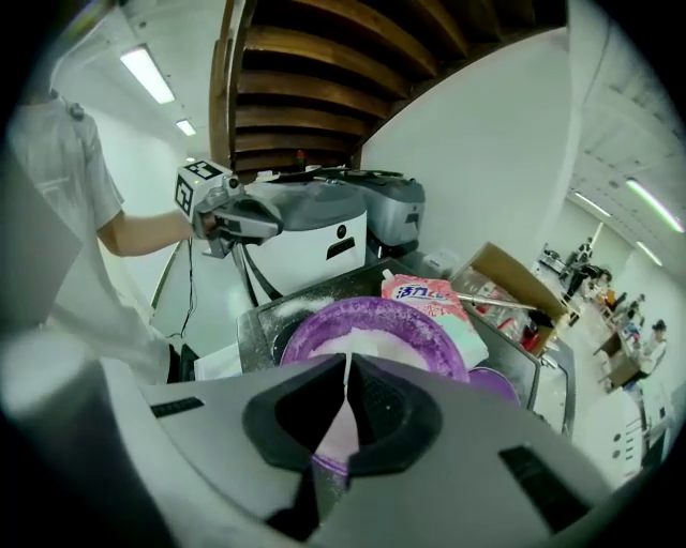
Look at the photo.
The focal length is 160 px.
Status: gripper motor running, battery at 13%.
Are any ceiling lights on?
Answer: Yes, some ceiling lights are on.
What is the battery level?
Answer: The battery level is 13%.
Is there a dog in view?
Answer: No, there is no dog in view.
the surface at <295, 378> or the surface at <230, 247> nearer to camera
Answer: the surface at <295, 378>
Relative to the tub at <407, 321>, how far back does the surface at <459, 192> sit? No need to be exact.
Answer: 0.77 metres
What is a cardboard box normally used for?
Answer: It is normally used for storing or carrying things.
